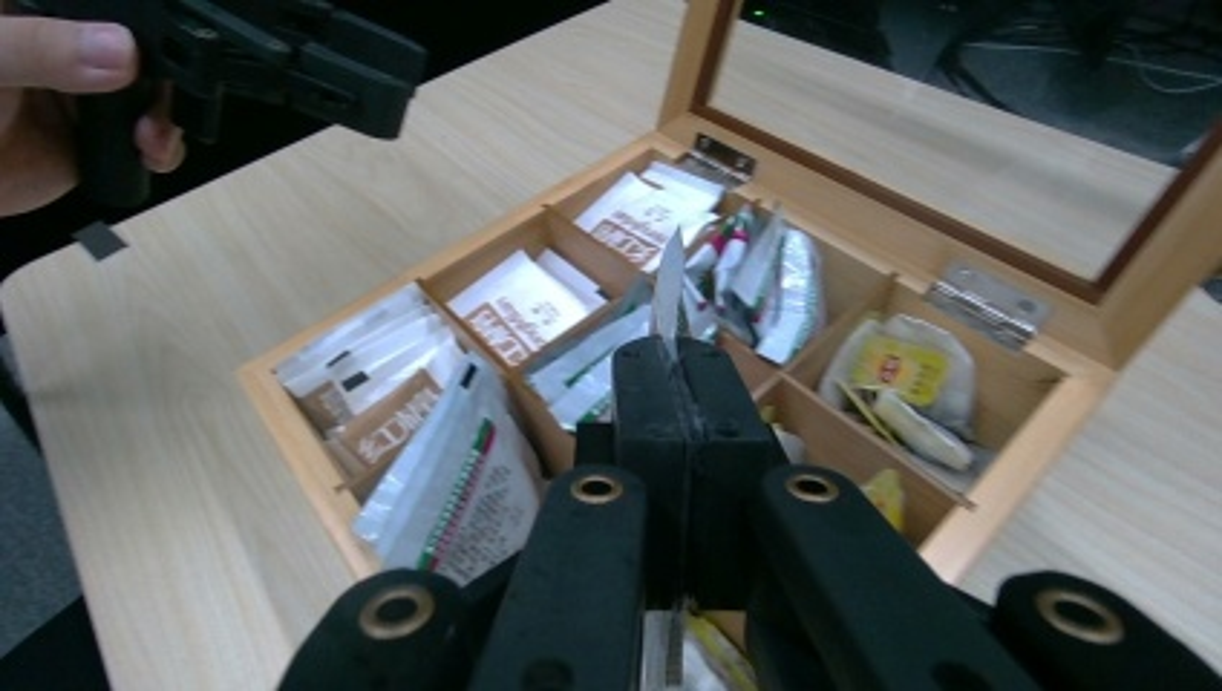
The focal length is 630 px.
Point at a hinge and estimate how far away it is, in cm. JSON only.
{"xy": [981, 300], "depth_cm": 23.5}
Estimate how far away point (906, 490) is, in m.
0.199
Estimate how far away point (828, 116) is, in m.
0.457
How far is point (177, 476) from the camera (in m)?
0.304
